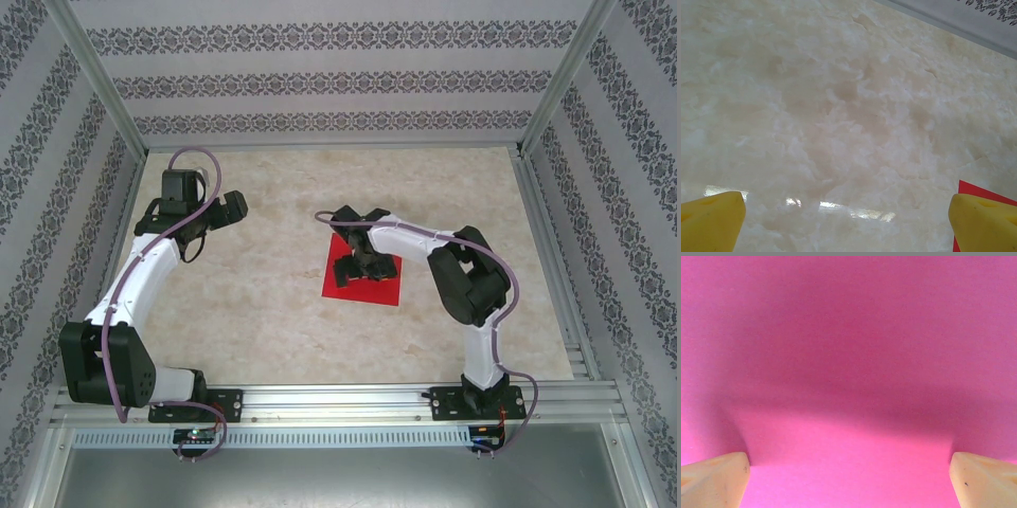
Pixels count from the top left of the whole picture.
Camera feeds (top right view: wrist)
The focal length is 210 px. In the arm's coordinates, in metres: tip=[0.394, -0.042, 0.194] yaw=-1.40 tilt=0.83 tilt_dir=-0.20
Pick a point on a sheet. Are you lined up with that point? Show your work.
Sheet: at (983, 190)
Spot straight below the gripper: (793, 195)
Offset right in the picture ≈ 0.313 m
Offset up in the picture ≈ 0.009 m
Picture right, in the arm's axes = (cos(yaw), sin(yaw)) = (cos(-1.40), sin(-1.40)) = (0.170, -0.985)
Picture up, in the arm's axes = (-sin(yaw), cos(yaw)) = (0.985, 0.170)
Move = offset right * picture right + offset up * picture up = 0.313 * (0.170, -0.985) + 0.009 * (0.985, 0.170) = (0.062, -0.307) m
Target = tip + move = (0.394, -0.042) + (0.062, -0.307) = (0.456, -0.349) m
Distance to move = sqrt(0.062^2 + (-0.307)^2) = 0.313 m
Lined up (within 0.02 m)? 0.313 >= 0.02, so no
